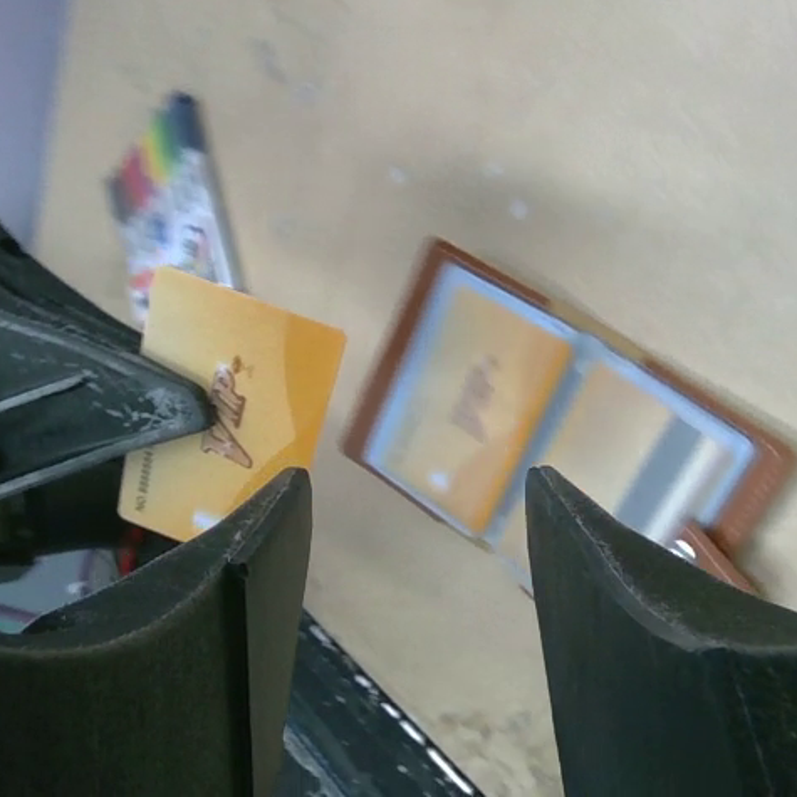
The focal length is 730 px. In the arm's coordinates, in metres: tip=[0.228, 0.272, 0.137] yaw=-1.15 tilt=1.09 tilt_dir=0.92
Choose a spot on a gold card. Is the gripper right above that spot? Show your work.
Gold card: pixel (260, 353)
Spot straight below the gripper: (670, 452)
Offset right in the image ≈ -0.061 m
Offset up in the image ≈ 0.030 m
Image right, in the arm's axes = (cos(yaw), sin(yaw)) = (cos(-1.15), sin(-1.15)) = (0.408, -0.913)
Image up, in the arm's axes = (-sin(yaw), cos(yaw)) = (0.913, 0.408)
Move = offset right × image right + offset up × image up = -0.061 × (0.408, -0.913) + 0.030 × (0.913, 0.408) = (0.003, 0.068) m
Goal = tip + move = (0.228, 0.272) + (0.003, 0.068) = (0.231, 0.340) m
Distance to move = √(0.003² + 0.068²) = 0.068 m
Lined up (within 0.02 m)? 0.068 ≥ 0.02, so no
